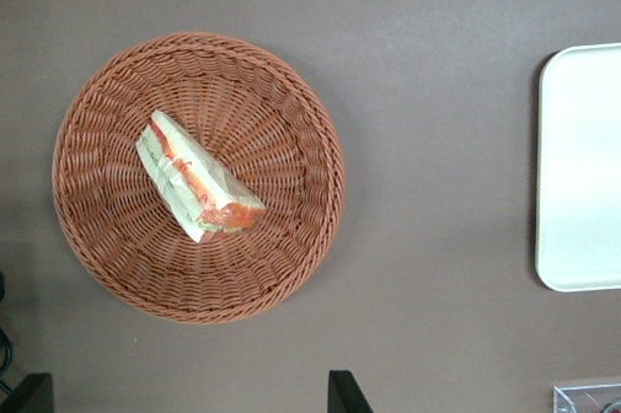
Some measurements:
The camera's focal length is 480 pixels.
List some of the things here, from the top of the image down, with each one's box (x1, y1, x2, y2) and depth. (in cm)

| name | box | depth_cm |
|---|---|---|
| brown wicker basket | [53, 33, 344, 323] | 50.2 |
| wrapped sandwich | [136, 111, 266, 242] | 41.2 |

